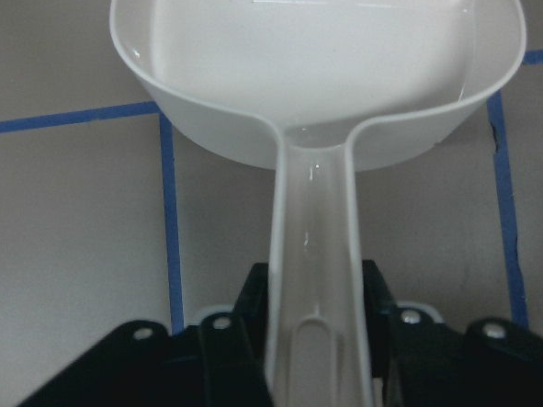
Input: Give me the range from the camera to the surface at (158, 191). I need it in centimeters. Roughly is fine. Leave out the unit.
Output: 33
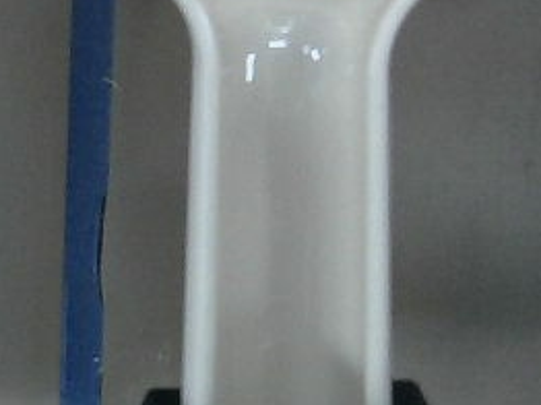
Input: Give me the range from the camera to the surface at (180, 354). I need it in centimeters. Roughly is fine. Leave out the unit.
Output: 22
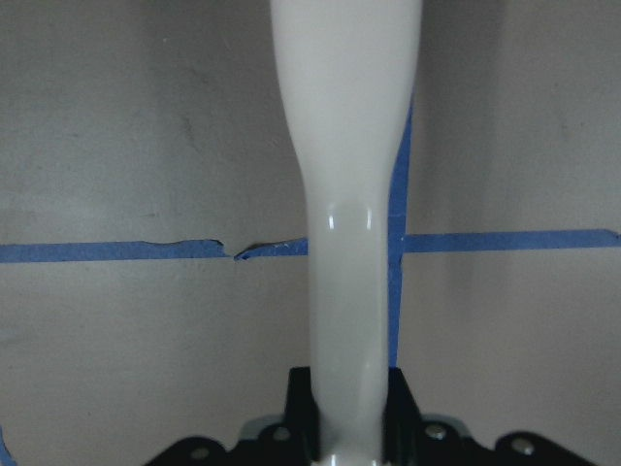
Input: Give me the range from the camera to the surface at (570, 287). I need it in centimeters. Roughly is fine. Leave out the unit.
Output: 23
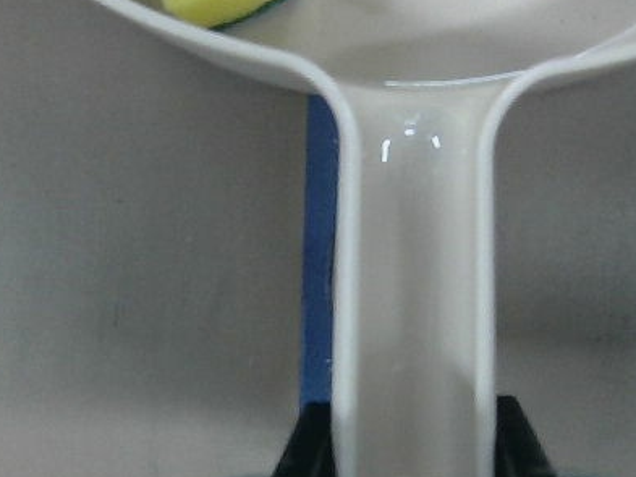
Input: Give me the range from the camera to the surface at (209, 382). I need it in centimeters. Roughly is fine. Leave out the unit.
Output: 23
